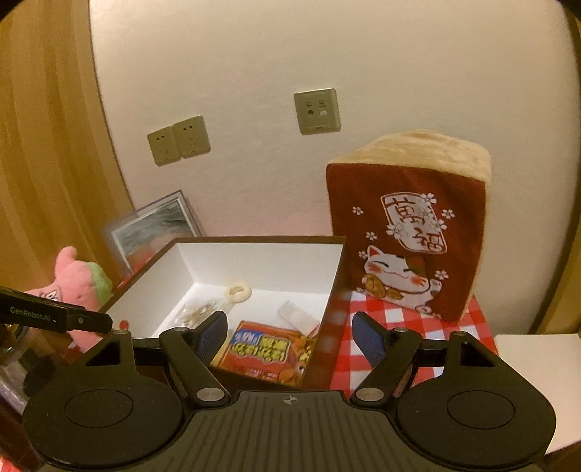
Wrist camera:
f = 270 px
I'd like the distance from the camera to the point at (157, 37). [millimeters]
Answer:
roughly 438 mm
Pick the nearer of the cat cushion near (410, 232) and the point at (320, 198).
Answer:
the cat cushion near (410, 232)
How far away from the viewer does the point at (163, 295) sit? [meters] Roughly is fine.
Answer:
roughly 0.48 m
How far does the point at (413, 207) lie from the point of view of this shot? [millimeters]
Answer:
roughly 306 mm
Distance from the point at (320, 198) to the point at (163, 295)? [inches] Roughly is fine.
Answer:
roughly 15 in
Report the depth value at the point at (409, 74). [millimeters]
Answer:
roughly 411 mm
